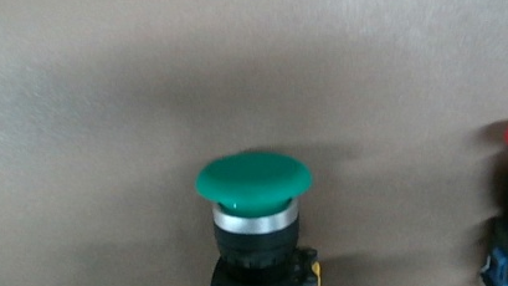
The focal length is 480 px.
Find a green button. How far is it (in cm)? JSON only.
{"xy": [255, 184], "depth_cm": 15.4}
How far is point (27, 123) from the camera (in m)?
0.176
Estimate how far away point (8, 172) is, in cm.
18.0
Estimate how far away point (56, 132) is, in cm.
17.6
